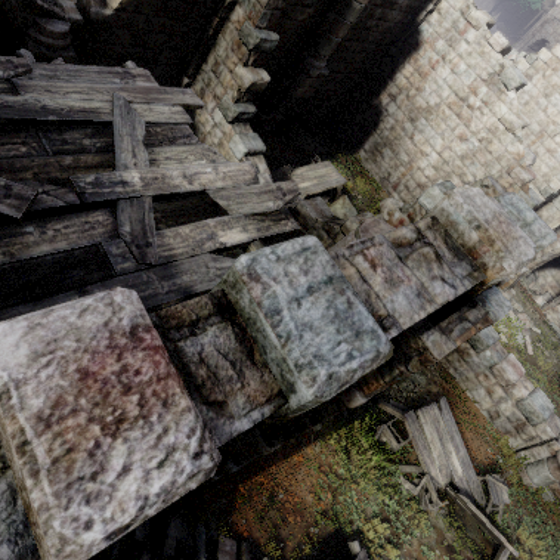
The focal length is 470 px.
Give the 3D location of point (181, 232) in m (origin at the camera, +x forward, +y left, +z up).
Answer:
(4.82, 1.04, 0.51)

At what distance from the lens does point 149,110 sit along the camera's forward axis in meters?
5.77

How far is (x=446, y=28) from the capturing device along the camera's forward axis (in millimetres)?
17191

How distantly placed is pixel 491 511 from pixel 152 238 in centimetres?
1223

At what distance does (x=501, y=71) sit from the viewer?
54.0 feet

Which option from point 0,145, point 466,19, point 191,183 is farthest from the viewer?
point 466,19

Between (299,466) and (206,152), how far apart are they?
759 cm

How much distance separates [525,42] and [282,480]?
227ft

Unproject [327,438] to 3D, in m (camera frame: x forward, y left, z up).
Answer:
(11.59, -1.04, -3.60)

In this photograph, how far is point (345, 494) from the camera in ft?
36.1

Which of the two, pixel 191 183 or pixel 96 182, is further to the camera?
pixel 191 183

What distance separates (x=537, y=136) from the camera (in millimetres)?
20672

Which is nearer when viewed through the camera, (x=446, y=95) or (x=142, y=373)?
(x=142, y=373)

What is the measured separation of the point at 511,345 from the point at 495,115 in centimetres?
825

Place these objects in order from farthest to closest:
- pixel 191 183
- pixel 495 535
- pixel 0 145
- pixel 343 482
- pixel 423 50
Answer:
pixel 423 50 > pixel 495 535 > pixel 343 482 > pixel 191 183 > pixel 0 145

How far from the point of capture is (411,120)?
1897cm

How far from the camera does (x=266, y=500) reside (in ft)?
32.6

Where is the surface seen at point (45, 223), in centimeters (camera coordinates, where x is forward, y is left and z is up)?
(404, 211, 51)

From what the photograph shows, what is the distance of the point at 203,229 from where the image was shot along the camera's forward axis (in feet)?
16.4

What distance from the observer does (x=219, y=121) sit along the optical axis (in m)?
13.2

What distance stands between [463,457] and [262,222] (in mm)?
9987

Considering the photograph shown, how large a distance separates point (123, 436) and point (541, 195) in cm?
2295

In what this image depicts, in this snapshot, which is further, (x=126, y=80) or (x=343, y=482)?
(x=343, y=482)
